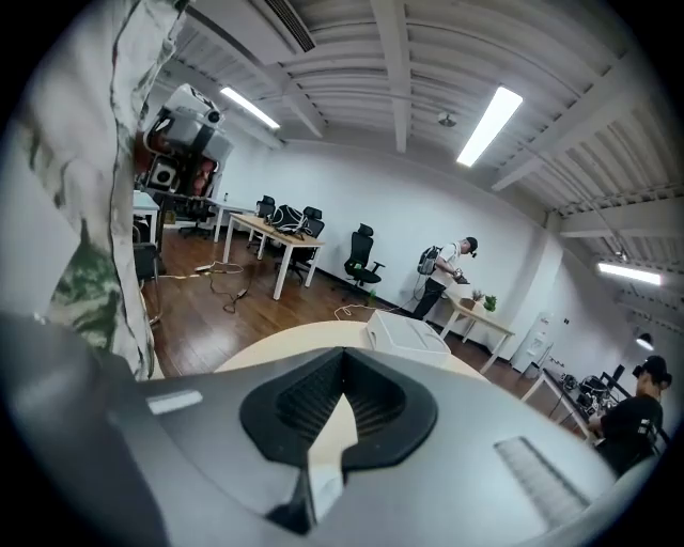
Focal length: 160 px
<question>Depth estimate for the white box seen at (406, 333), please.</question>
<answer>0.48 metres</answer>
<question>How much depth separates the point at (214, 296) from the point at (299, 138)?</question>
<answer>1.47 metres</answer>
<question>Depth to the point at (467, 162), please.</question>
<answer>1.39 metres</answer>
<question>Next: depth of the point at (246, 314) minus depth of the point at (417, 334).</question>
<answer>0.90 metres</answer>
